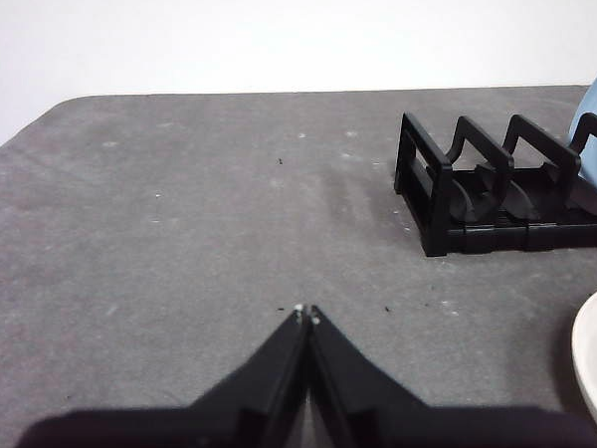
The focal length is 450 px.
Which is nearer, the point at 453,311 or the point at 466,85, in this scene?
the point at 453,311

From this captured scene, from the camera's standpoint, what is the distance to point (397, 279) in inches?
13.31

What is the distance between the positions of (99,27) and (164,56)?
10.2 centimetres

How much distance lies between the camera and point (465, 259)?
35.8cm

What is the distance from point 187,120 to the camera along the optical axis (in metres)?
0.638

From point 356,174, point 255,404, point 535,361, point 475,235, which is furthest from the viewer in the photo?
point 356,174

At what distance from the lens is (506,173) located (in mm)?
338

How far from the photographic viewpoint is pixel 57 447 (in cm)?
5.2

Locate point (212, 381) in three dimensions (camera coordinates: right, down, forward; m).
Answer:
(-0.049, 0.091, 0.261)

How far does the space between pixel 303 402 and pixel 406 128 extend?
0.349 metres

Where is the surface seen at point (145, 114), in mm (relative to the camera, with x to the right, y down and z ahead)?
(-220, -157, 661)

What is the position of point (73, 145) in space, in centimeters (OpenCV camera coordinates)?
(-27.6, -9.6, 56.5)

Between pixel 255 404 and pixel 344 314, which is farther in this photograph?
pixel 344 314

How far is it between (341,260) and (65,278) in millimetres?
209

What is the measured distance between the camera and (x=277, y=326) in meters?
0.297

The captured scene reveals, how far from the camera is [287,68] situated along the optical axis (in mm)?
748

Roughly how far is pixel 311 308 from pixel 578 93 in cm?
66.9

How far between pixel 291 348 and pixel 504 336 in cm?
23.4

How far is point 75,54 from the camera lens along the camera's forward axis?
72.1 cm

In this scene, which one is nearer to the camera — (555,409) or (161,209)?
(555,409)

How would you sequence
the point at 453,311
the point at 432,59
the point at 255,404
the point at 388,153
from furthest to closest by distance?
the point at 432,59 > the point at 388,153 > the point at 453,311 > the point at 255,404

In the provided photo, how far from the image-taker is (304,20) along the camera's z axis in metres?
0.713

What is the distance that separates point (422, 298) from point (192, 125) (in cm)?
42.5
